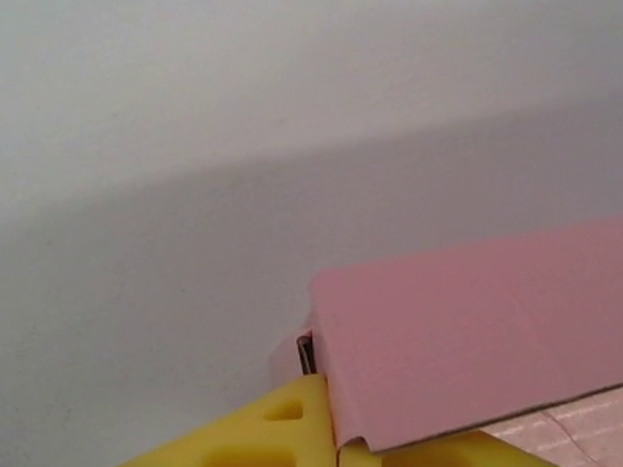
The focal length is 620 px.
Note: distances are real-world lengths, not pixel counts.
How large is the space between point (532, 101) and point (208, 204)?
11.9 cm

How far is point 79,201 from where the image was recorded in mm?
190

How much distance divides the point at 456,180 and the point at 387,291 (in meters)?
0.128

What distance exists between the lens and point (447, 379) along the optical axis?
3.06 inches

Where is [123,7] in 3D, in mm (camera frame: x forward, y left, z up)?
(203, 62, 75)

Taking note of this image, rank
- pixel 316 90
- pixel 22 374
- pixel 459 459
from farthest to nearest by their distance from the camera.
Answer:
pixel 316 90, pixel 22 374, pixel 459 459

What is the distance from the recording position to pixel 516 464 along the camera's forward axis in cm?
6.8

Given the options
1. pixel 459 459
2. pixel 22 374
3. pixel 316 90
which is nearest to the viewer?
pixel 459 459

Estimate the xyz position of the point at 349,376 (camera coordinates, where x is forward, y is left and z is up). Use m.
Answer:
(0.078, -0.005, -0.018)

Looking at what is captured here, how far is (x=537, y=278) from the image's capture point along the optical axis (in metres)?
0.089

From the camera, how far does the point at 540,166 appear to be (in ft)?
0.693

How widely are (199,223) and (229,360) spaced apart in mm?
42

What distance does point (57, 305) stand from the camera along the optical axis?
7.23 inches

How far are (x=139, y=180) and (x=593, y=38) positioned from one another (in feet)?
0.567

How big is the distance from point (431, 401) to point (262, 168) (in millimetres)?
133

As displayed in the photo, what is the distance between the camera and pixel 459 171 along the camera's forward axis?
207 millimetres

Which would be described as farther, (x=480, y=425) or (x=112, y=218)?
(x=112, y=218)

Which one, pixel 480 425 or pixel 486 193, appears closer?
pixel 480 425

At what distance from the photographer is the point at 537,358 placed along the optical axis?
8.0 centimetres

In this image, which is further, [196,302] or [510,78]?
[510,78]

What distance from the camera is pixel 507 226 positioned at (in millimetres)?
206

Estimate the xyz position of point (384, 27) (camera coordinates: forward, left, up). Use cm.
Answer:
(21.4, -2.6, 7.3)
